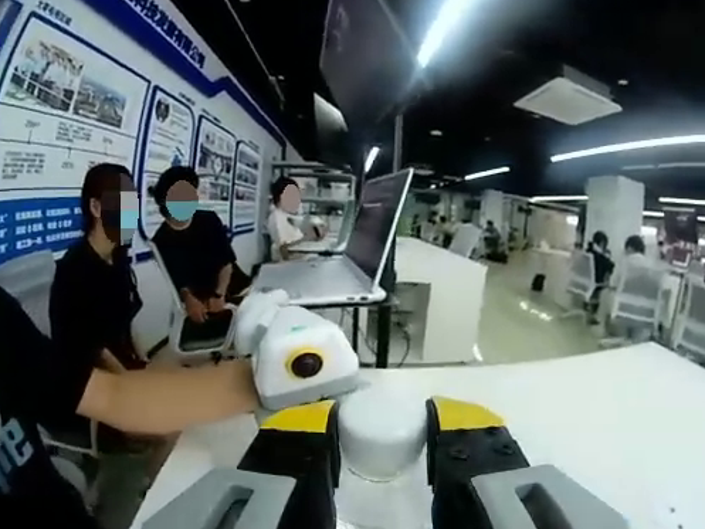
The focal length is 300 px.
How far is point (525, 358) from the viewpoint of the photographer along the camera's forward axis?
2161mm

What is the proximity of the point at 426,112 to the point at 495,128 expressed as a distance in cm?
113.0

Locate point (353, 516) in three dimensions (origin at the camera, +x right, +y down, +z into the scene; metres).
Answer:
(-0.005, 0.263, 0.233)

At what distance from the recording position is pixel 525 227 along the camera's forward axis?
477.8 centimetres

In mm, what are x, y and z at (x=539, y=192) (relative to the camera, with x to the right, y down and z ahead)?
(3387, -1347, 4625)

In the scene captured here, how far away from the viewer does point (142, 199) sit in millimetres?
1629

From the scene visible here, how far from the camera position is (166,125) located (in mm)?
1735

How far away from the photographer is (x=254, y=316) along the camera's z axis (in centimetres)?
20.8

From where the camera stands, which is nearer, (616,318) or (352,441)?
(352,441)

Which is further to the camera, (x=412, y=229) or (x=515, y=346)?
(x=412, y=229)

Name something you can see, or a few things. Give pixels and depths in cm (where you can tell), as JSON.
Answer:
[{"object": "white cap", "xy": [382, 434], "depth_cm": 9.3}, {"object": "laptop", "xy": [351, 247]}]

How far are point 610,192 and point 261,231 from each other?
5973mm

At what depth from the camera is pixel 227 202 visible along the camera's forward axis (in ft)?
10.343

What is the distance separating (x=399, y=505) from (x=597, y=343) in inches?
125.66

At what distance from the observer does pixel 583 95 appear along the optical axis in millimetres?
1938

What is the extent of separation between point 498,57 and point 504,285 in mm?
3415

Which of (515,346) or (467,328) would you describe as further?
(515,346)

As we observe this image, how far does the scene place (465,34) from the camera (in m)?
1.981
